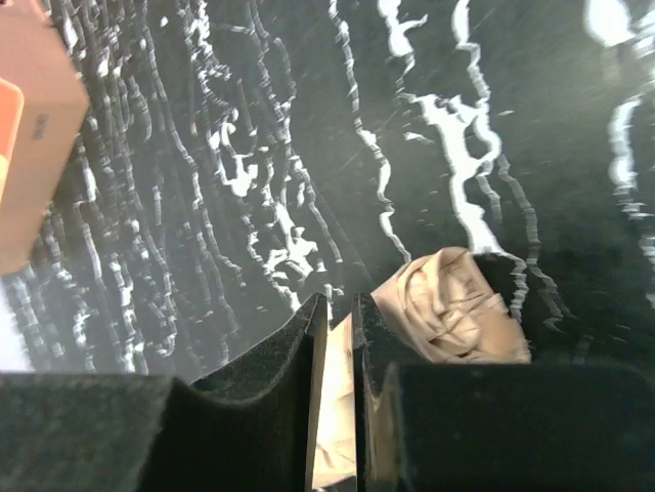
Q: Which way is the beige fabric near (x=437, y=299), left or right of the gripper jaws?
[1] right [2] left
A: [1]
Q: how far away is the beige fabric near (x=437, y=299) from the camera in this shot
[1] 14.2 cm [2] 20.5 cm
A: [1]
